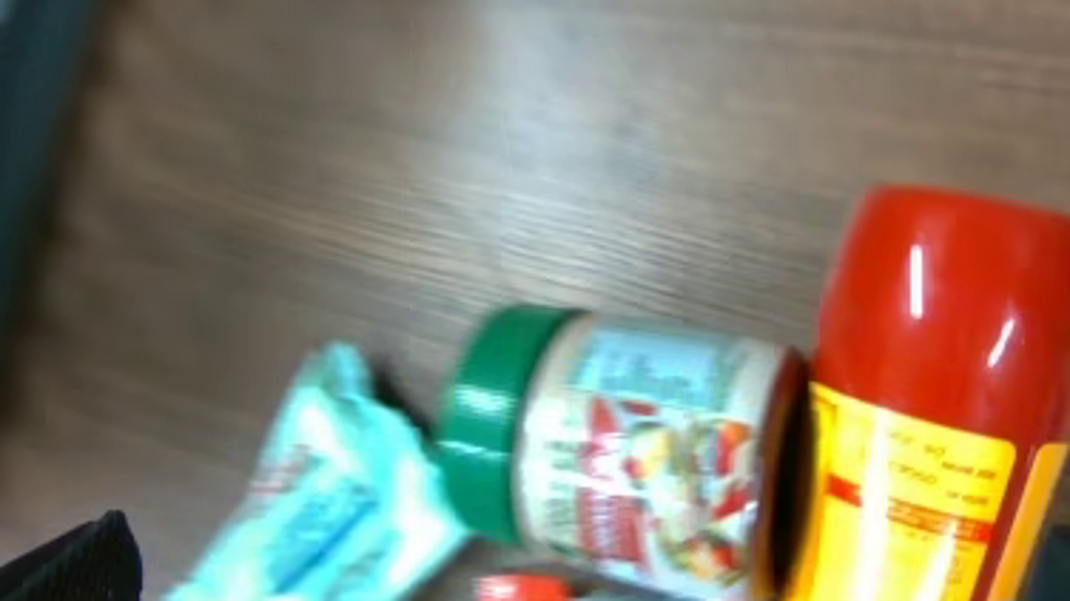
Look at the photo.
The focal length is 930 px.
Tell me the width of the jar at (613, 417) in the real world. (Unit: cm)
roughly 8.5 cm
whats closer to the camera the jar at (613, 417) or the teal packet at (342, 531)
the jar
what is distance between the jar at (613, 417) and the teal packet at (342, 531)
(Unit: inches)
roughly 4.6 in
